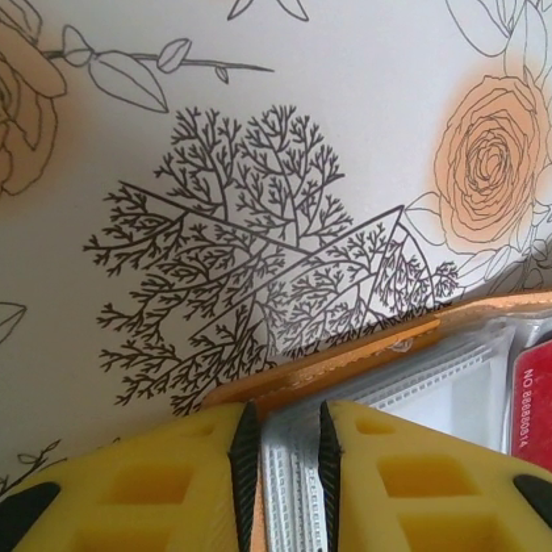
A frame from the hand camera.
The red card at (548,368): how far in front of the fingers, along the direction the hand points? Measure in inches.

~1.2 inches

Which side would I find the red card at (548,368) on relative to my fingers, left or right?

right

